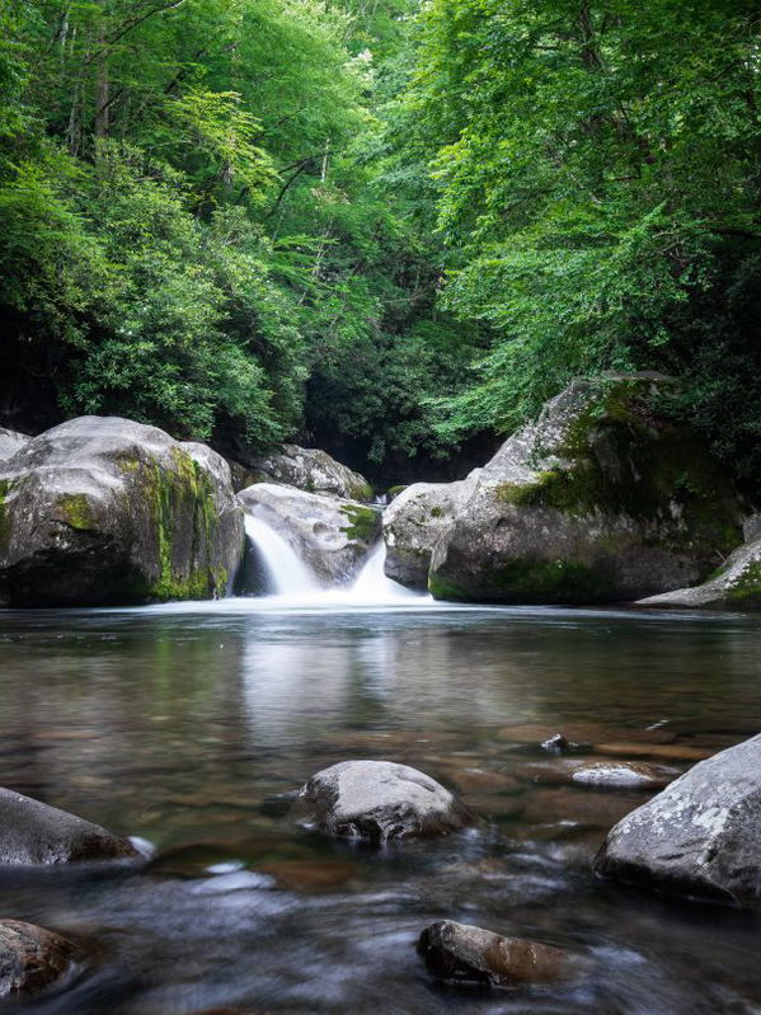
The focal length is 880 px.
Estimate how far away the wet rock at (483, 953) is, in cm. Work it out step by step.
Edge pixels: (417, 939), (563, 976)
Actual span ~ 28.5 cm
Span in pixels = sqrt((563 - 417)**2 + (976 - 939)**2) = 151 px
Distance = focal length * actual span / span in pixels = 880 * 28.5 / 151 = 166.1 cm
